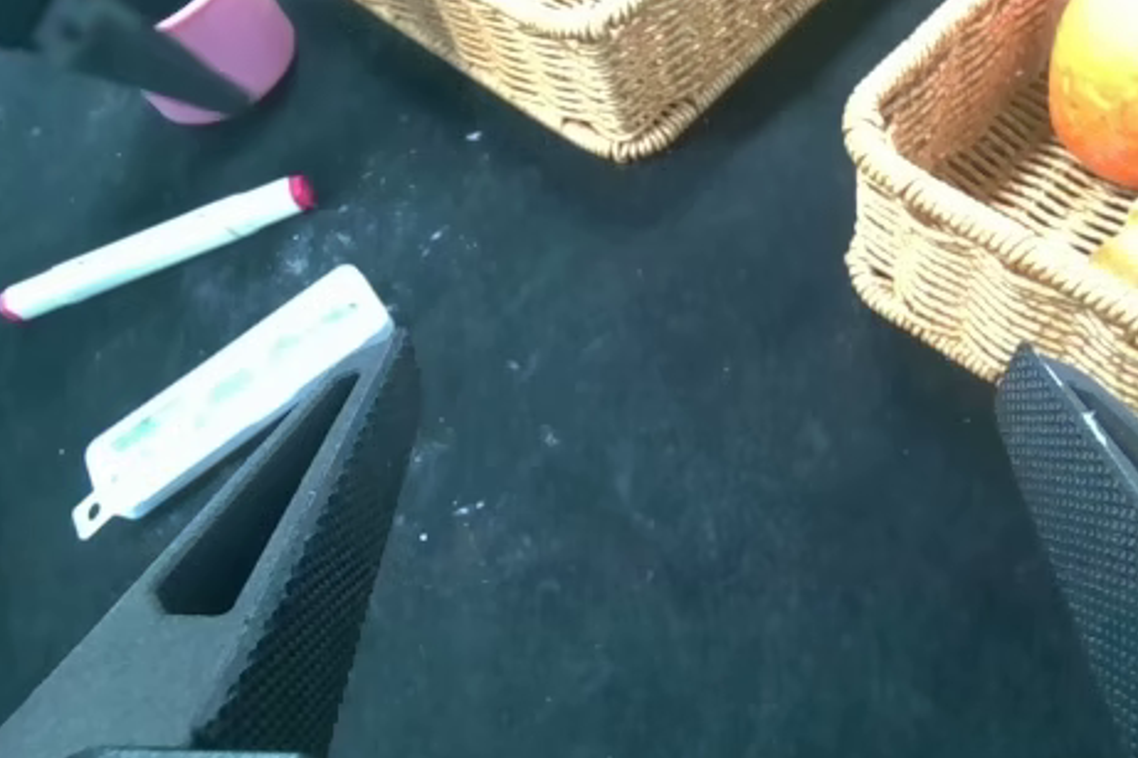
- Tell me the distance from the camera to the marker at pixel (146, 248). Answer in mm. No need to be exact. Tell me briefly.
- Approximately 357 millimetres.
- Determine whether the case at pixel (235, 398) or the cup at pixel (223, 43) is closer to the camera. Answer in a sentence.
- It's the case.
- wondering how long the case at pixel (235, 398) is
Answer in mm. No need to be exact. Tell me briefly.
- 147 millimetres.
